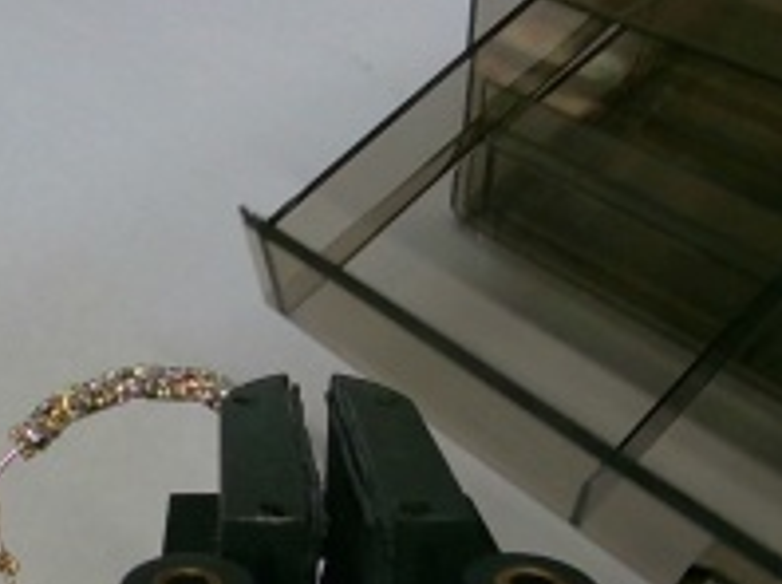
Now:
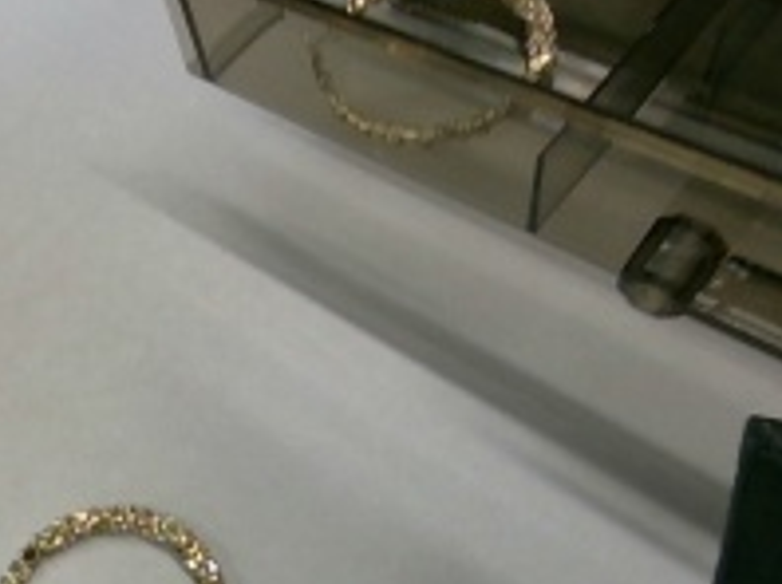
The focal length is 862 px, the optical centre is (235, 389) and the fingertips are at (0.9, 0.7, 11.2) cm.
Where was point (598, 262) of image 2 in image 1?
[640, 571]
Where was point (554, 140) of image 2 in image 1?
[596, 473]
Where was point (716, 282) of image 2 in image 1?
out of view
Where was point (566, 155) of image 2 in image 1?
[610, 489]
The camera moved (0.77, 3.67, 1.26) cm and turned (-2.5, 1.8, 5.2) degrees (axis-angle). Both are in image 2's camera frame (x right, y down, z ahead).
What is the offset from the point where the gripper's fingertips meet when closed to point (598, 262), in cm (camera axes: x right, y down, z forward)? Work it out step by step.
Match in image 1: (640, 571)
Lens distortion: small
With the camera's turn undone = (640, 571) rotated by (2.5, -1.8, -5.2) degrees = (617, 494)
Shift in y = 494 − 262 = 232 px
Pixels from centre = 494 − 389 = 105 px
Depth = (focal length × move down − pixels from centre × move ahead) ÷ shift = (862 × 3.67 − 105 × 1.26) ÷ 232 = (3163.54 − 132.3) ÷ 232 = 3031.24 ÷ 232 = 13.1 cm
Right of the camera = (x − centre x) × depth ÷ focal length = (598 − 235) × 13.1 ÷ 862 = 5.5 cm
Down from the camera = (y − centre y) × depth ÷ focal length = (262 − 389) × 13.1 ÷ 862 = -1.9 cm
Offset = (right, down, depth) − fingertips = (5.5, -1.9, 13.1) − (0.9, 0.7, 11.2) = (4.6, -2.6, 1.9) cm
Between the fingers? no
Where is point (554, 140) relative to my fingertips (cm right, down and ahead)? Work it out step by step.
Match in image 1: (596, 473)
Lens distortion: small
With the camera's turn undone = (596, 473) rotated by (2.5, -1.8, -5.2) degrees = (568, 403)
Shift in y = 403 − 140 = 263 px
Pixels from centre = 403 − 389 = 14 px
Depth = (focal length × move down − pixels from centre × move ahead) ÷ shift = (862 × 3.67 − 14 × 1.26) ÷ 263 = (3163.54 − 17.64) ÷ 263 = 3145.9 ÷ 263 = 12.0 cm
Right of the camera = (x − centre x) × depth ÷ focal length = (554 − 235) × 12.0 ÷ 862 = 4.4 cm
Down from the camera = (y − centre y) × depth ÷ focal length = (140 − 389) × 12.0 ÷ 862 = -3.5 cm
Offset = (right, down, depth) − fingertips = (4.4, -3.5, 12.0) − (0.9, 0.7, 11.2) = (3.5, -4.2, 0.8) cm
Between the fingers? no
